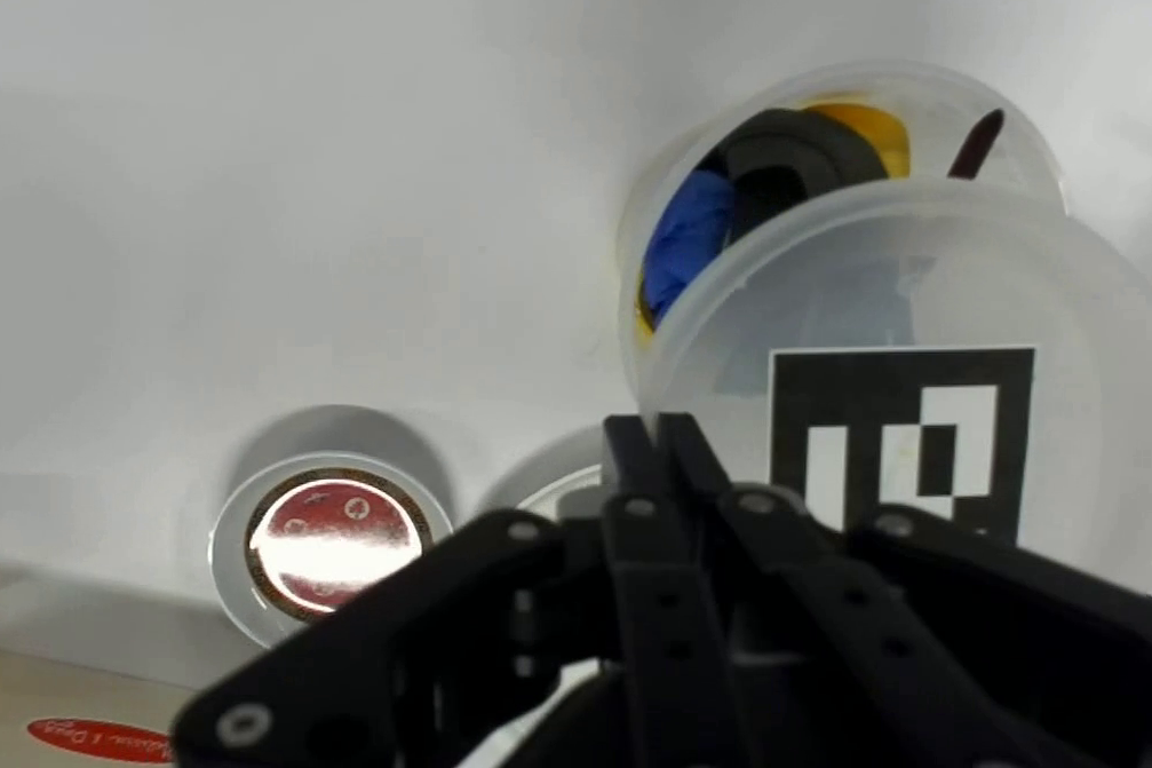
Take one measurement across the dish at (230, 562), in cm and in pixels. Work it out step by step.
Real size ~ 7.9 cm
Opposite edges: (218, 591), (403, 472)
Size in pixels = sqrt((403 - 218)**2 + (591 - 472)**2) = 220 px
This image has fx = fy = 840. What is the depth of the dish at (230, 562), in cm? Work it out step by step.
Distance from the camera = focal length * real size / size in pixels = 840 * 7.9 / 220 = 30.2 cm
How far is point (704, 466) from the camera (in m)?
0.143
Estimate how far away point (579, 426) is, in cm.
30.1
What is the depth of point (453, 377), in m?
0.291
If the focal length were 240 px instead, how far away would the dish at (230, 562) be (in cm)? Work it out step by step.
Distance from the camera = focal length * real size / size in pixels = 240 * 7.9 / 220 = 8.6 cm
